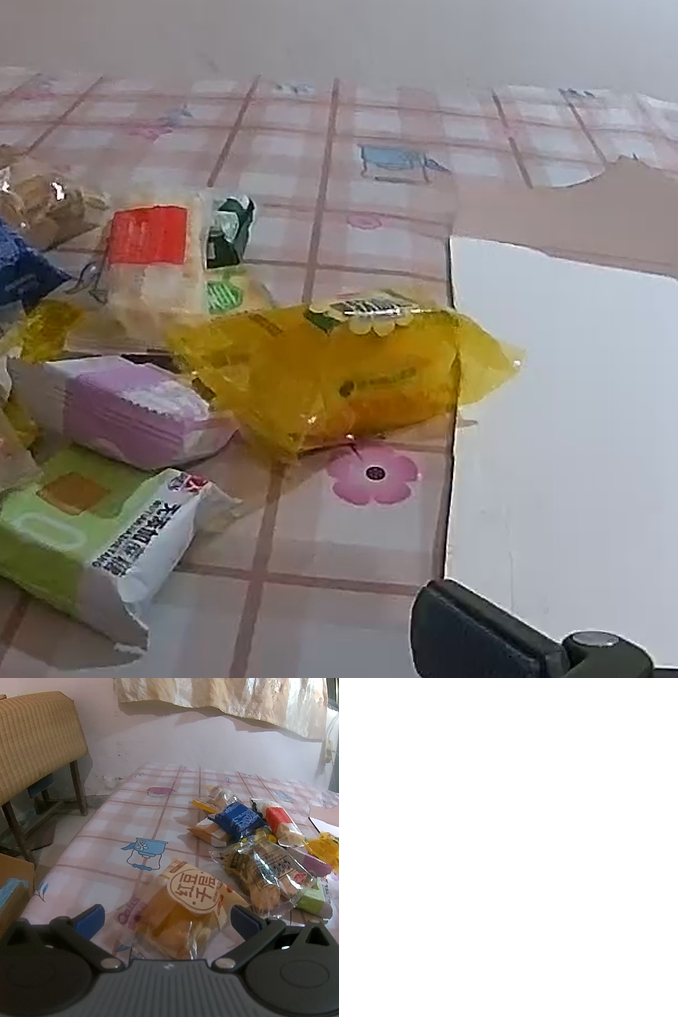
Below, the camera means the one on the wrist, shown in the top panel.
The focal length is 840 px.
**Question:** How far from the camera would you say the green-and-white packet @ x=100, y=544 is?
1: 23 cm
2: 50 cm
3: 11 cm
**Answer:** 1

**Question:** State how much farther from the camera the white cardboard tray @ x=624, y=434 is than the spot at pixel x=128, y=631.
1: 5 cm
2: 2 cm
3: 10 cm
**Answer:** 3

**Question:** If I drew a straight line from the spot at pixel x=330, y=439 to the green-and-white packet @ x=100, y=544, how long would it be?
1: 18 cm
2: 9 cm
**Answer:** 2

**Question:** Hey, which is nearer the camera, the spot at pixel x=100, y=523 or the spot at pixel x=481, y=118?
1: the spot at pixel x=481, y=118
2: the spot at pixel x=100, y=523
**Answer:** 2

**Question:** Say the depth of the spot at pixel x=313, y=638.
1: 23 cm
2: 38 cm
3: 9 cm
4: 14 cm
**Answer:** 1

